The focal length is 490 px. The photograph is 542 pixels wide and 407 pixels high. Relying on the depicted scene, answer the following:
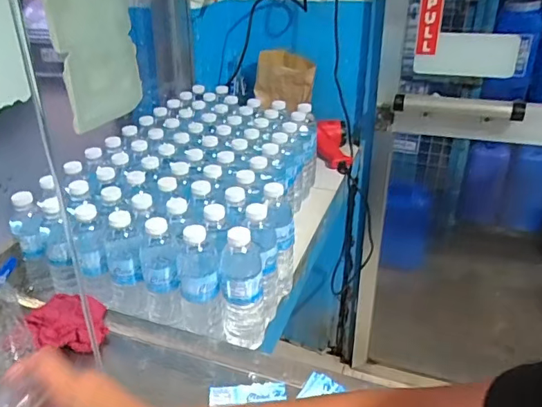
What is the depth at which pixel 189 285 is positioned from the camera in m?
0.69

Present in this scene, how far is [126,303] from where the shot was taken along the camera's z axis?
75.4 cm

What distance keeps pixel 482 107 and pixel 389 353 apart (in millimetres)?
951

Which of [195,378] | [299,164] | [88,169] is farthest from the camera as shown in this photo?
[299,164]

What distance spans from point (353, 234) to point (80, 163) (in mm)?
929

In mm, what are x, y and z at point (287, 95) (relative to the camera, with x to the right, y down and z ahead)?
(46, -304, 1394)

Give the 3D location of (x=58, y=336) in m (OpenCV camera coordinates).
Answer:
(-0.305, 0.190, 0.688)

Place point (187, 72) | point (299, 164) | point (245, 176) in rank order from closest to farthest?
1. point (245, 176)
2. point (299, 164)
3. point (187, 72)

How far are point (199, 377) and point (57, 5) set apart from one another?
675 millimetres

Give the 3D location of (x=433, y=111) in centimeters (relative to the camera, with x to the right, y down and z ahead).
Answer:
(40.1, -22.9, 125.7)

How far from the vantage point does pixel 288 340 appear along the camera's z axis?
1.89 meters

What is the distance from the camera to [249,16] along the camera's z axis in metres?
1.36

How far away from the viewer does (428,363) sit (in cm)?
182.2

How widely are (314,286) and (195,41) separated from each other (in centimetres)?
92.0

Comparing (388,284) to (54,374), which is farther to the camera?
(388,284)

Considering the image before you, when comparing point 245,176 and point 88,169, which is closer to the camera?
point 245,176

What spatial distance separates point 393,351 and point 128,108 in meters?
1.28

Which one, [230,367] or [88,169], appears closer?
[230,367]

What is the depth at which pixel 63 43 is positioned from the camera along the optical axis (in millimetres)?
881

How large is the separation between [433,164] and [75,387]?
2147 mm

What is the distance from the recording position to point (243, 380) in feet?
2.19

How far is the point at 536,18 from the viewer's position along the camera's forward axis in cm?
193.7

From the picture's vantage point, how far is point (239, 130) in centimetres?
105.4
